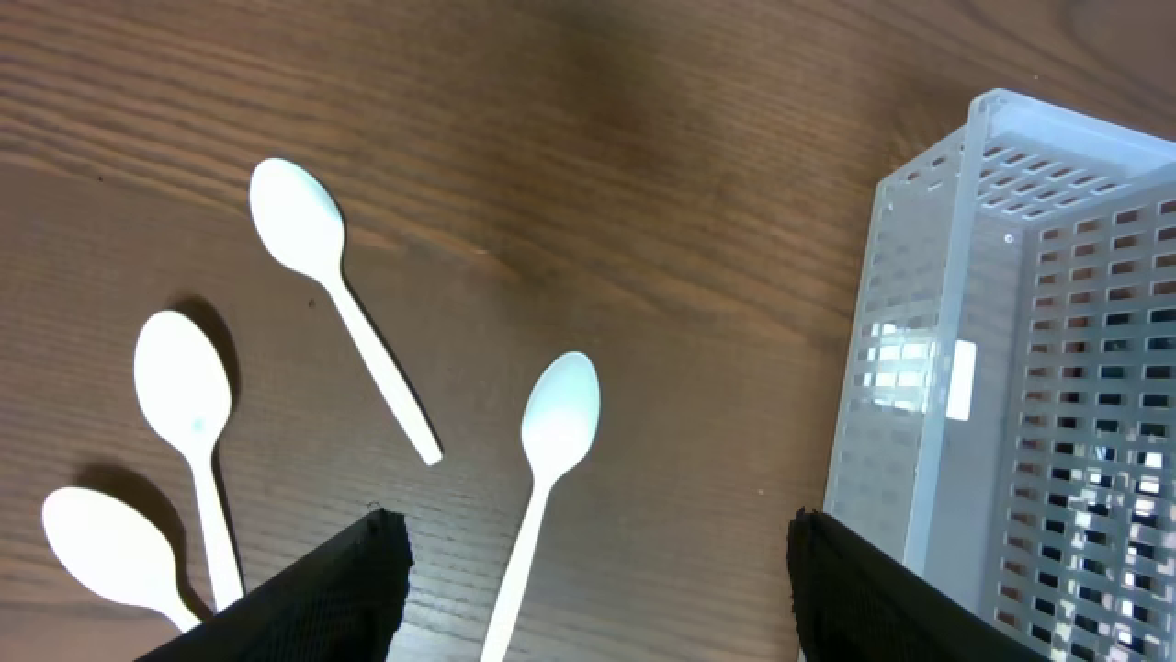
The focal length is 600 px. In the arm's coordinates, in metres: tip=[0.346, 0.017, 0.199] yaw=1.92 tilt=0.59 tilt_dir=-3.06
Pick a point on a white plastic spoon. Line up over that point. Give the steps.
White plastic spoon: pixel (291, 205)
Where the gripper would land: (515, 441)
Gap right in the image ≈ -0.113 m
Gap up in the image ≈ 0.114 m
Image right, in the arm's axes = (cos(yaw), sin(yaw)) = (cos(1.92), sin(1.92)) = (-0.342, 0.940)
Image up, in the arm's axes = (-sin(yaw), cos(yaw)) = (-0.940, -0.342)
Move = gap right * image right + gap up * image up = -0.113 * (-0.342, 0.940) + 0.114 * (-0.940, -0.342) = (-0.069, -0.145) m
Target = tip + move = (0.346, 0.017) + (-0.069, -0.145) = (0.277, -0.128) m
Length of the move = sqrt((-0.069)^2 + (-0.145)^2) = 0.161 m
Lined up to begin with (within 0.02 m)? 0.161 >= 0.02, so no
